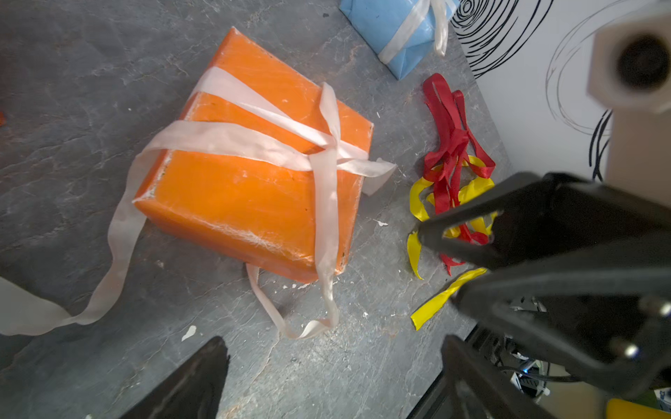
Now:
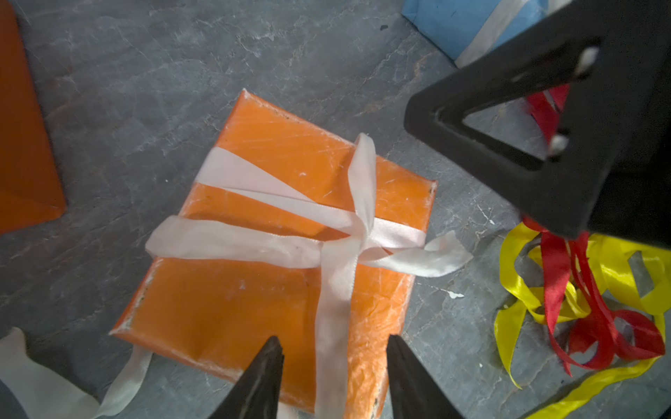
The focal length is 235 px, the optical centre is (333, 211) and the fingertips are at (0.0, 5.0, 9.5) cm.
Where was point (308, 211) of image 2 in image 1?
[294, 127]
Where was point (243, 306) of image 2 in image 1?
[246, 188]
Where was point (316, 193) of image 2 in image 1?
[296, 116]
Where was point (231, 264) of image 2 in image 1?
[237, 159]
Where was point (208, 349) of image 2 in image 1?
[223, 216]
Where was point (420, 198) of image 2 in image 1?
[364, 131]
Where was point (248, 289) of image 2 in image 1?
[249, 178]
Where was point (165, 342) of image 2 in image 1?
[186, 209]
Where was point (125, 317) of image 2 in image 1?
[148, 188]
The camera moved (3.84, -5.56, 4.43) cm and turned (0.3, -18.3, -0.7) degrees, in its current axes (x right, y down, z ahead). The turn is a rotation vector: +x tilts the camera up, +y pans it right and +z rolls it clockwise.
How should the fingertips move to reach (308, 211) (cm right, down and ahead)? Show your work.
Match in image 1: (294, 127)
Lens distortion: small, but non-square pixels can throw off triangulation
Depth by eye: about 12.5 cm
Right of the camera = (x - centre x) * depth / focal length = (308 - 333) * 12.5 / 235 = -1.3 cm
Down from the camera = (y - centre y) * depth / focal length = (211 - 211) * 12.5 / 235 = 0.0 cm
Offset = (right, down, depth) - fingertips = (-1.3, 0.0, 12.5) - (0.0, 5.0, 9.5) = (-1.3, -5.0, 3.0) cm
Is that point where the fingertips would close? no
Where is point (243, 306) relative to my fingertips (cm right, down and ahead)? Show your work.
Match in image 1: (246, 188)
Lens distortion: small
Without the rotation = (246, 188) rotated by (-0.3, 18.3, 0.7) degrees = (325, 190)
Disparity in y = 190 - 306 = -116 px
Pixels from centre = 190 - 211 = -21 px
Depth = (focal length * move down - pixels from centre * move ahead) / disparity = (235 * (-5.56) - (-21) * 4.43) / (-116) = (-1306.6 - (-93.03)) / (-116) = -1213.57 / (-116) = 10.5 cm
Right of the camera: about -4.0 cm
Down from the camera: about 4.0 cm
Offset = (right, down, depth) - fingertips = (-4.0, 4.0, 10.5) - (0.0, 5.0, 9.5) = (-4.0, -1.0, 1.0) cm
Is that point where the fingertips would close? maybe
